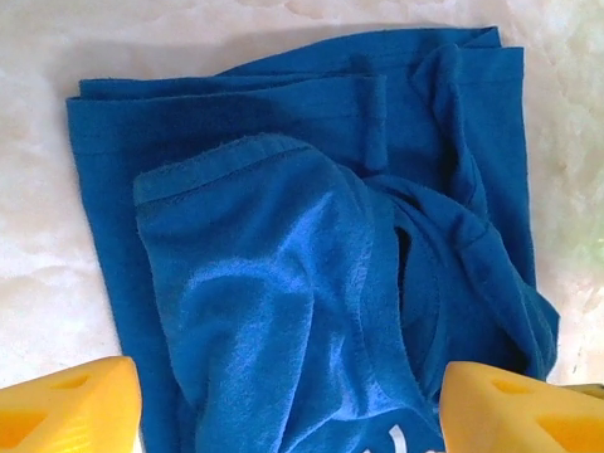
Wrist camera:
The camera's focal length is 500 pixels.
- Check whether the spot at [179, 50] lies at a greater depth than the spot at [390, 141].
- No
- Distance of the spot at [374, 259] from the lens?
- 19.5 centimetres
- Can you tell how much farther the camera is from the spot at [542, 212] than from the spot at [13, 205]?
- 17.4 centimetres
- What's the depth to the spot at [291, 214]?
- 16.6 centimetres
